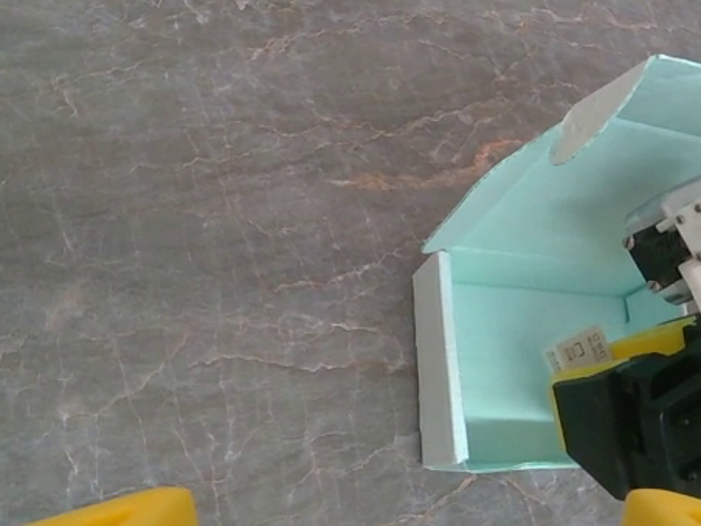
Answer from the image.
| pixel column 56, row 455 range from camera | 25.3 cm. |
| camera distance pixel column 566, row 53 minus pixel column 95, row 276 | 14.6 cm. |
| pixel column 490, row 418 observed depth | 31.6 cm. |
| pixel column 349, row 376 depth | 30.2 cm. |
| pixel column 597, row 439 camera depth | 24.6 cm. |
| measured depth of pixel column 213, row 124 | 32.2 cm. |
